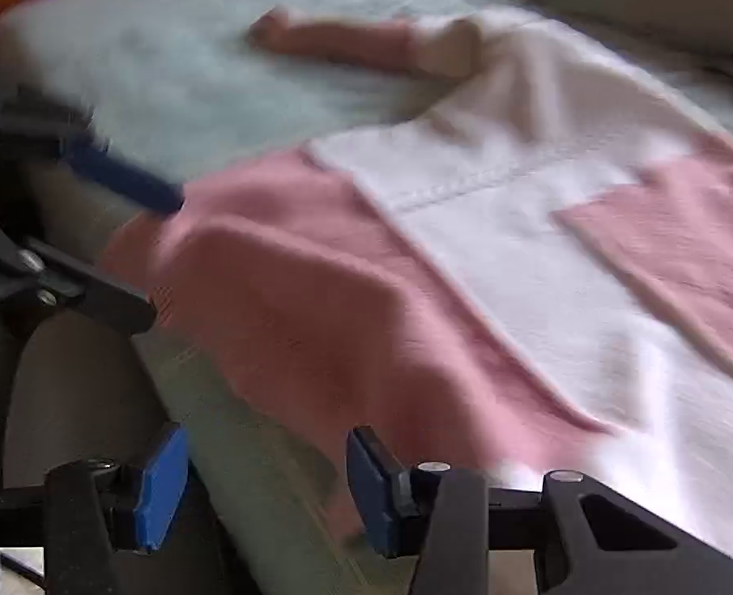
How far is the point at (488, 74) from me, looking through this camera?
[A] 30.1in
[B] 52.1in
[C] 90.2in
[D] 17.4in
D
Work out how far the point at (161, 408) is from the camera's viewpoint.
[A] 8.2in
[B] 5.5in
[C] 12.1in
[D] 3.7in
C
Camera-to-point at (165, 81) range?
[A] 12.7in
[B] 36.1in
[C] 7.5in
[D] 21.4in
D
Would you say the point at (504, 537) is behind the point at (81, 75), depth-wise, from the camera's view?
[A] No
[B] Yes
A
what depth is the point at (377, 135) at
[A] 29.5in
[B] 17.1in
B
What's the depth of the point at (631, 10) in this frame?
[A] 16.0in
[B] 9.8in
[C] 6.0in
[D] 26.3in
D
